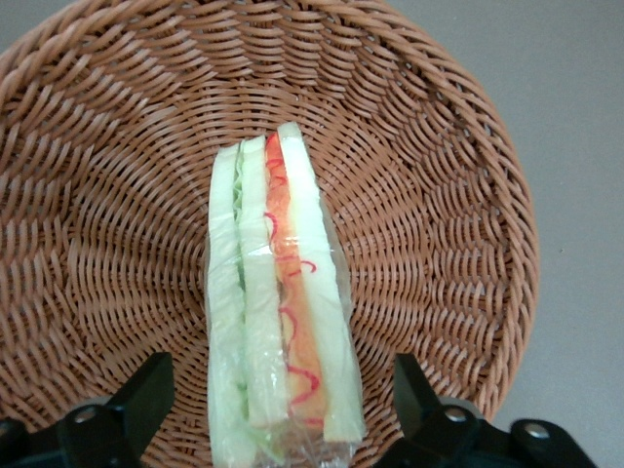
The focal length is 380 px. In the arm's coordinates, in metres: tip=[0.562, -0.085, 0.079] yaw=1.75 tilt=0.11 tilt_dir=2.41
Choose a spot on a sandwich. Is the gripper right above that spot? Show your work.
Sandwich: at (280, 303)
Going straight down, the gripper lands at: (286, 360)
Error right in the image ≈ -0.002 m
Error up in the image ≈ 0.033 m
Image right, in the arm's axes = (cos(yaw), sin(yaw)) = (cos(1.75), sin(1.75)) = (-0.178, 0.984)
Image up, in the arm's axes = (-sin(yaw), cos(yaw)) = (-0.984, -0.178)
Move = error right · image right + error up · image up = -0.002 · (-0.178, 0.984) + 0.033 · (-0.984, -0.178) = (-0.032, -0.008) m
Goal = tip + move = (0.562, -0.085) + (-0.032, -0.008) = (0.530, -0.093) m
Length of the move = √((-0.032)² + (-0.008)²) = 0.033 m
Lined up (within 0.02 m)? 0.033 ≥ 0.02, so no
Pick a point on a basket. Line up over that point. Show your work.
Basket: at (117, 195)
Going straight down, the gripper lands at: (286, 360)
Error right in the image ≈ -0.092 m
Error up in the image ≈ 0.074 m
Image right, in the arm's axes = (cos(yaw), sin(yaw)) = (cos(1.75), sin(1.75)) = (-0.178, 0.984)
Image up, in the arm's axes = (-sin(yaw), cos(yaw)) = (-0.984, -0.178)
Move = error right · image right + error up · image up = -0.092 · (-0.178, 0.984) + 0.074 · (-0.984, -0.178) = (-0.056, -0.104) m
Goal = tip + move = (0.562, -0.085) + (-0.056, -0.104) = (0.506, -0.189) m
Length of the move = √((-0.056)² + (-0.104)²) = 0.118 m
Lined up before moving (within 0.02 m)? 0.118 ≥ 0.02, so no
